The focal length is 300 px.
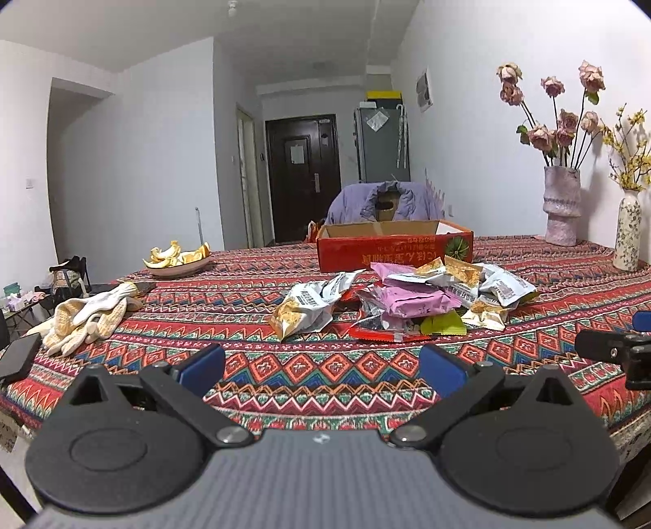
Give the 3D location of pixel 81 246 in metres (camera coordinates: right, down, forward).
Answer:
(-3.112, -0.320, 2.999)

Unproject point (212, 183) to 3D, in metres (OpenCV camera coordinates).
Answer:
(-1.089, -0.868, 2.786)

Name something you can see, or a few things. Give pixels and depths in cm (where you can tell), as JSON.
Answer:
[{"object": "phone", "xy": [18, 358]}, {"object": "open red cardboard box", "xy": [394, 245], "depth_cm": 58.7}]

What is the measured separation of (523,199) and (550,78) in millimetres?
703

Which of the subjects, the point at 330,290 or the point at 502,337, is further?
the point at 330,290

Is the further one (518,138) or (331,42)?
(331,42)

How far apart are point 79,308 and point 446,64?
2.275 metres

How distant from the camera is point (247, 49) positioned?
282.1 cm

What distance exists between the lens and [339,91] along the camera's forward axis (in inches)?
170.80

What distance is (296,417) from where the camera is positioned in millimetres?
223

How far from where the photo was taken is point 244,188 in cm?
382.1

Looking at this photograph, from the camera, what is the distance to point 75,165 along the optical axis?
2710 mm

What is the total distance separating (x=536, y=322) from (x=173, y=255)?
764 millimetres

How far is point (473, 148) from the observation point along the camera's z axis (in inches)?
60.01

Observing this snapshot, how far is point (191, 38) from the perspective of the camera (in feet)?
7.410

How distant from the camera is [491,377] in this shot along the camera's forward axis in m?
0.081

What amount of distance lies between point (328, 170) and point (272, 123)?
4.064 ft

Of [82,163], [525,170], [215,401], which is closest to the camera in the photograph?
[215,401]
